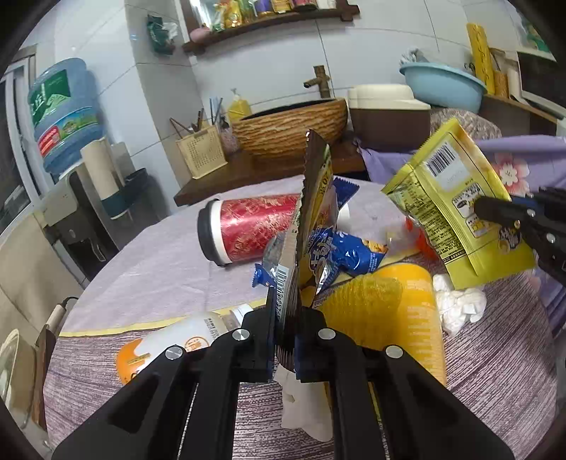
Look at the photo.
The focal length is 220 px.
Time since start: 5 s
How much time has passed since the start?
5 seconds have passed since the start.
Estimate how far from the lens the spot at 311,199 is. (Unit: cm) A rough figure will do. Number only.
9
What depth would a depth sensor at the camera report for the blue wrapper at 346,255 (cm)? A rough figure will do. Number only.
22
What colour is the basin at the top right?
The basin is light blue.
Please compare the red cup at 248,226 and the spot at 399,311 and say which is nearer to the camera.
spot at 399,311
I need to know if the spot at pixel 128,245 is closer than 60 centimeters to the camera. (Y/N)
Y.
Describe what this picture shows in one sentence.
Black robot grippers reach over a table cluttered with wrappers and containers, with a wooden shelf and a white tiled wall behind.
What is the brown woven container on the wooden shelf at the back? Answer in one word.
Basket
